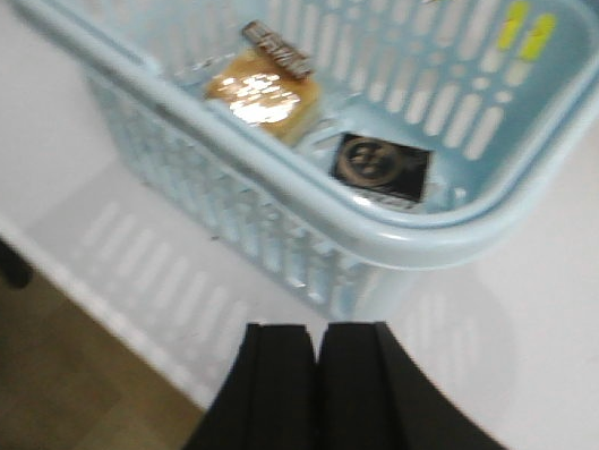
Q: nearer the camera? the point at (76, 280) or the point at (131, 443)
Answer in a sentence.
A: Of the two, the point at (76, 280) and the point at (131, 443), the one nearest the camera is the point at (76, 280).
Q: So is the point at (468, 320) further from the camera than 51 cm, would you say? Answer yes or no.
A: no
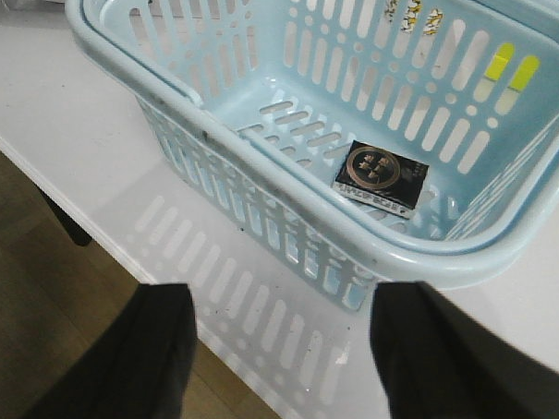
Q: nearer the camera? the point at (161, 377) or the point at (166, 64)
Answer in a sentence.
A: Of the two, the point at (161, 377) and the point at (166, 64), the one nearest the camera is the point at (161, 377).
Q: So is the point at (14, 304) further from the camera than 70 cm, would you say? Answer yes or no.
A: yes
